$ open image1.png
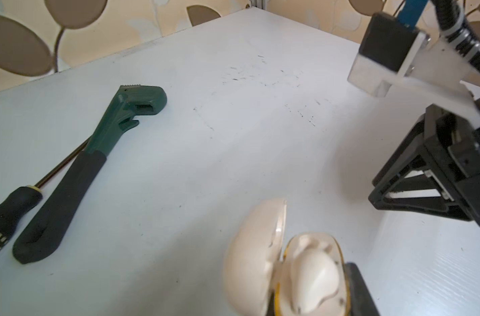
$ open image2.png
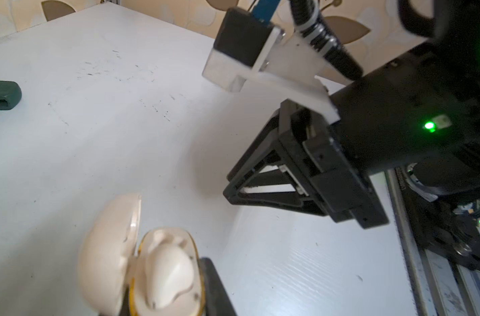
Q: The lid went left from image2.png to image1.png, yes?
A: no
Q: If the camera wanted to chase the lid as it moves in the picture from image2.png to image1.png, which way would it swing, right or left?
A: right
